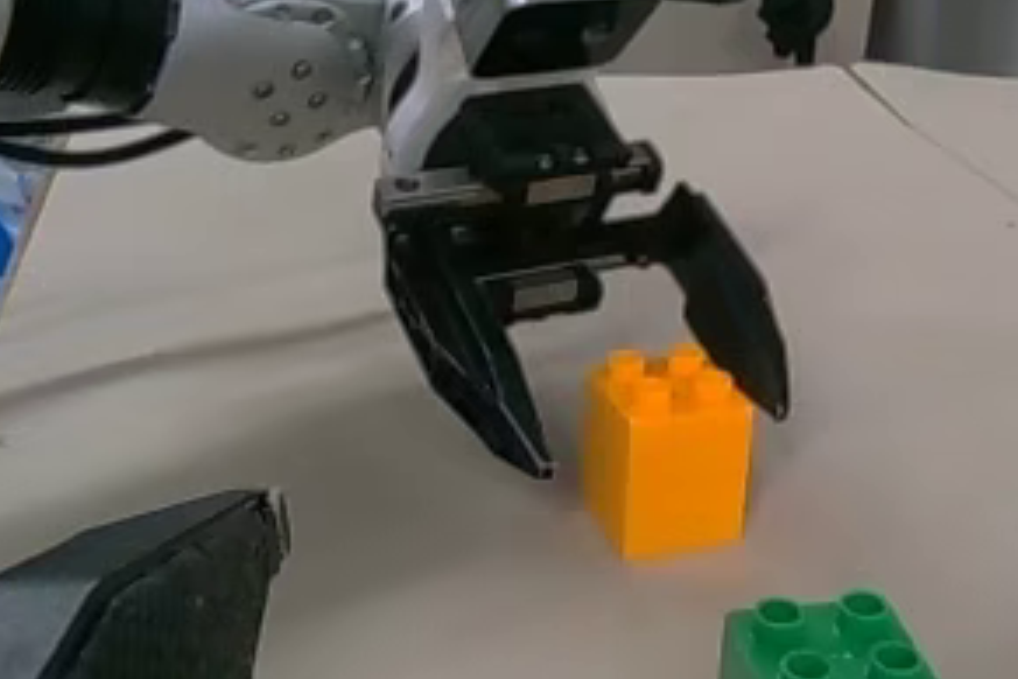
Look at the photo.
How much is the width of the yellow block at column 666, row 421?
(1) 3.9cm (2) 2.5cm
1

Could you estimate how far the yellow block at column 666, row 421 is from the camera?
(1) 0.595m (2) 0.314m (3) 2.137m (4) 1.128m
2

